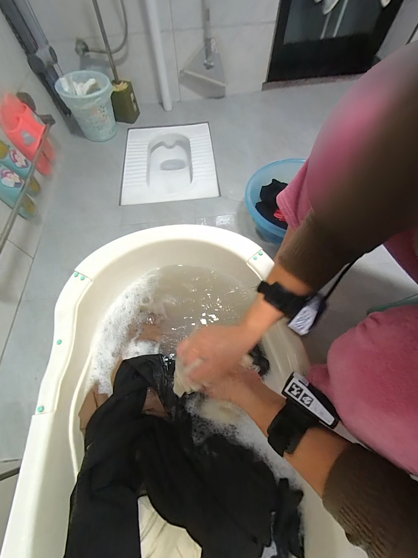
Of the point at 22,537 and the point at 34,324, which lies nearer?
the point at 22,537

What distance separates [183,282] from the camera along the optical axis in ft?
1.97

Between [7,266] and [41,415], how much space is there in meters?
0.51

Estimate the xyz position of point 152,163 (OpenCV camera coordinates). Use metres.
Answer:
(-0.314, -0.636, 1.208)

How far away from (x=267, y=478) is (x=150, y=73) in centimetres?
171.2

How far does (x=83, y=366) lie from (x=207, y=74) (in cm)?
147.5

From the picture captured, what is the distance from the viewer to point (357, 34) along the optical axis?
4.326 ft

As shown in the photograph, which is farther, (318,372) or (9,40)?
(9,40)

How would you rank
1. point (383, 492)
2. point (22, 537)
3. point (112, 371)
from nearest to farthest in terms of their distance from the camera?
point (383, 492) → point (22, 537) → point (112, 371)

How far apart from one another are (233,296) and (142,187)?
0.75m

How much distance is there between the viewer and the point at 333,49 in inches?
53.63

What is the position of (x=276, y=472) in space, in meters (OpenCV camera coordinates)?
(0.124, 0.361, 0.396)

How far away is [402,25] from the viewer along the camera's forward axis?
4.363ft

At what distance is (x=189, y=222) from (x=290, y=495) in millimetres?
825

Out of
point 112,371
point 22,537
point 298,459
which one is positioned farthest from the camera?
point 112,371

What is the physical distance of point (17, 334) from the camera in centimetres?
62.9

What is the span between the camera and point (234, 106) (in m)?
1.25

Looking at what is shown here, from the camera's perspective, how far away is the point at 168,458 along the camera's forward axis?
393 mm

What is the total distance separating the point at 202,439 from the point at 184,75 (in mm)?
1577

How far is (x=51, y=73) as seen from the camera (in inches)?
39.07

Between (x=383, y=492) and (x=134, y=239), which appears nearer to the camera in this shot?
(x=383, y=492)

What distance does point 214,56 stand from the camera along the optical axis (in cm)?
113.6

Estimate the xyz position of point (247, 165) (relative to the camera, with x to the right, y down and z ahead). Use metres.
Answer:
(0.182, -0.546, 1.065)
